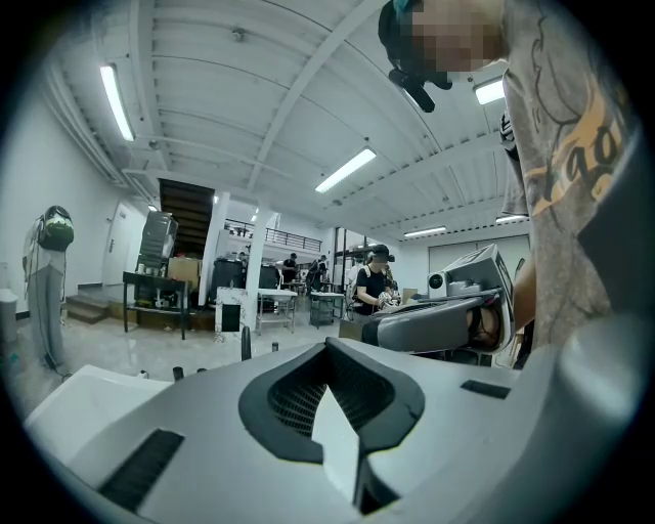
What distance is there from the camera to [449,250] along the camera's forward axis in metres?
4.315

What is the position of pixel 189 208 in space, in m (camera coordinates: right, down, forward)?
(-3.061, -1.129, 2.670)

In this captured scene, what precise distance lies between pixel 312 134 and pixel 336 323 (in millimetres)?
3750

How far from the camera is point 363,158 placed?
1.637 m

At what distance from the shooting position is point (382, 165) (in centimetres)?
208.8

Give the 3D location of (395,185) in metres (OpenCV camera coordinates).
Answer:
(1.098, -1.195, 2.268)

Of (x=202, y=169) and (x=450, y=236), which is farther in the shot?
(x=450, y=236)

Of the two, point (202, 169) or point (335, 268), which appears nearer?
point (202, 169)

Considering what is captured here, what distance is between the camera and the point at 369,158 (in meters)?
1.624

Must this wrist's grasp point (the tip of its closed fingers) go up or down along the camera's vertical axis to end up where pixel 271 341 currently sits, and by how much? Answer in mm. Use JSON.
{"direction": "down", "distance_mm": 1271}

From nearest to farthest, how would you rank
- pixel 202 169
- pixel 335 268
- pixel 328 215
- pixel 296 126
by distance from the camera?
pixel 296 126
pixel 202 169
pixel 328 215
pixel 335 268

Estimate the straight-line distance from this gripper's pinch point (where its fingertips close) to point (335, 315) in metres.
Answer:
4.036

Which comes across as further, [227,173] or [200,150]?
[227,173]

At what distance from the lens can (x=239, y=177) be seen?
8.230ft

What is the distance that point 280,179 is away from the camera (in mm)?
2625

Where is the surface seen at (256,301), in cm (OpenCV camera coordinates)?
(-128.3, 76.1, 258.2)

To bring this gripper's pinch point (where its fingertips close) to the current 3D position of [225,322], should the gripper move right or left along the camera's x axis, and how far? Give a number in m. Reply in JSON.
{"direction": "left", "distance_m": 1.470}

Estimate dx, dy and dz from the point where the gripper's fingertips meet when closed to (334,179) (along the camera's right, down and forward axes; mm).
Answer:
(81, -1201, 1978)

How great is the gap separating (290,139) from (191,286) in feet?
8.887

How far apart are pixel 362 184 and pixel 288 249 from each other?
3.115 m

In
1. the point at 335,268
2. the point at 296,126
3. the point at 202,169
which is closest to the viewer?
the point at 296,126

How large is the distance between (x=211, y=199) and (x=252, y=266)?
5.999 feet

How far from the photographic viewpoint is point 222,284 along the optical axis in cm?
256.8

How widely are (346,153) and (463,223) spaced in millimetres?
3853

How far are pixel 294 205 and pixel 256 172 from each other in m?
1.198

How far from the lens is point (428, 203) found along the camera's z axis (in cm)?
289.5

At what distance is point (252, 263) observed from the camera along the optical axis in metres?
2.629
